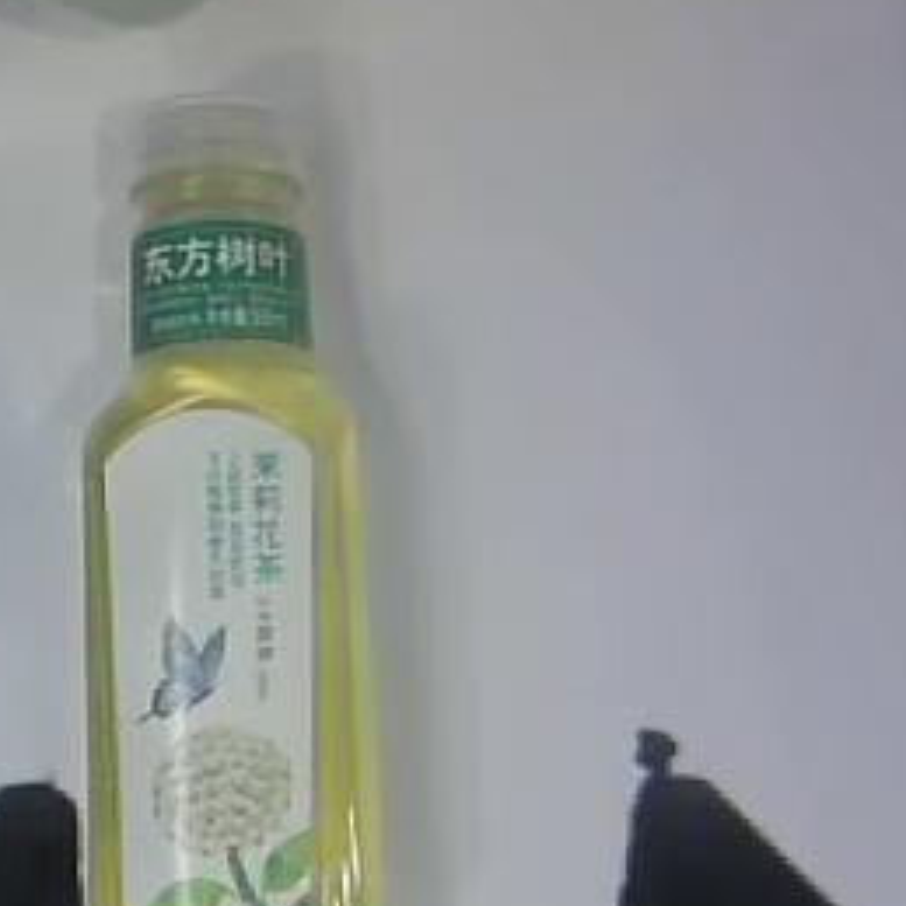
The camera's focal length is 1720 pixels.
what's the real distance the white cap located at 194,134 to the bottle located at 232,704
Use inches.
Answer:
5.1 inches.
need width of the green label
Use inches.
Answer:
1.0 inches.
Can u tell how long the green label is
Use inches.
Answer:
1.5 inches.
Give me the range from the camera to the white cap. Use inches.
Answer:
15.4 inches.
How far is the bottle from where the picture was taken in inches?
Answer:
13.9 inches.
